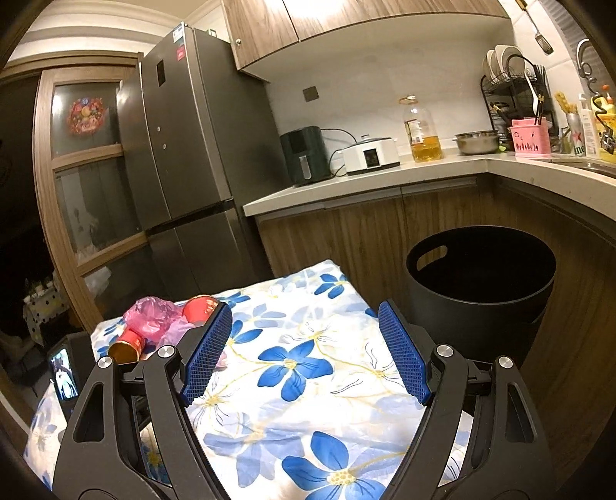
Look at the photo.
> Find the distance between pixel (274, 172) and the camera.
approximately 125.9 centimetres
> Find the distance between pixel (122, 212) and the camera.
approximately 112.2 centimetres
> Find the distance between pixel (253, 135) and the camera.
approximately 110.4 centimetres
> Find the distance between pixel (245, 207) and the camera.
approximately 96.9 centimetres
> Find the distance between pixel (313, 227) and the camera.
approximately 91.9 centimetres
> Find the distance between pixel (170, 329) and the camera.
approximately 28.1 centimetres
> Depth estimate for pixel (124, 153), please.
approximately 100.7 centimetres
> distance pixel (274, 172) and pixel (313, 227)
approximately 51.9 centimetres
